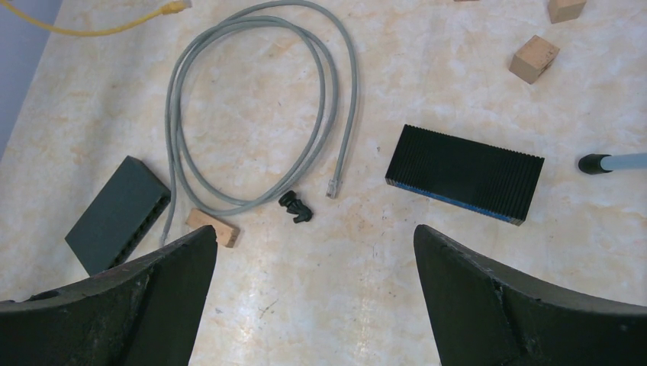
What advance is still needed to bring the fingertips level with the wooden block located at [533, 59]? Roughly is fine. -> 24cm more.
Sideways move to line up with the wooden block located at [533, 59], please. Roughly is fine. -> Looks like 22cm right.
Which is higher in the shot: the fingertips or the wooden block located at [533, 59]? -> The wooden block located at [533, 59] is higher in the shot.
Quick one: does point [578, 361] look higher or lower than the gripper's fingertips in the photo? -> Point [578, 361] is lower in the photo.
